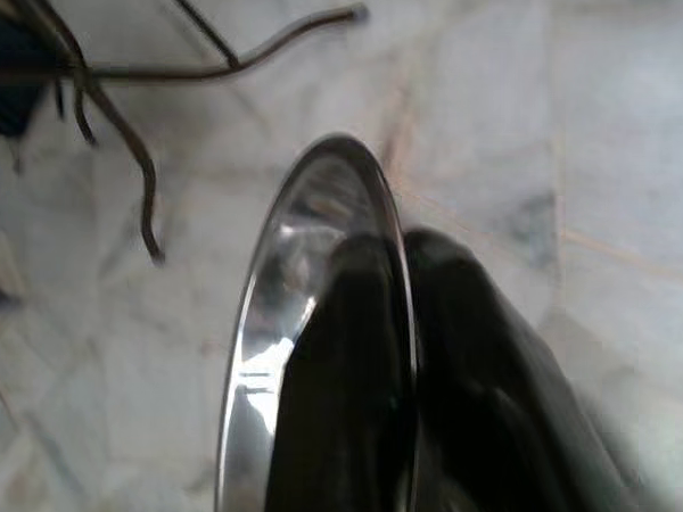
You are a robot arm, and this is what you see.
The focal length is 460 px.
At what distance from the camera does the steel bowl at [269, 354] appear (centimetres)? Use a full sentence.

Looking through the camera, the steel bowl at [269, 354] is about 21.5 cm away.

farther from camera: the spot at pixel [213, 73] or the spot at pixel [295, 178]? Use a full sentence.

In terms of distance to the camera, between the spot at pixel [213, 73] and the spot at pixel [295, 178] the larger belongs to the spot at pixel [213, 73].

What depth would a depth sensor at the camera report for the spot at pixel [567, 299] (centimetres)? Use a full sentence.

The estimated depth of the spot at pixel [567, 299] from the camera is 61.6 cm.

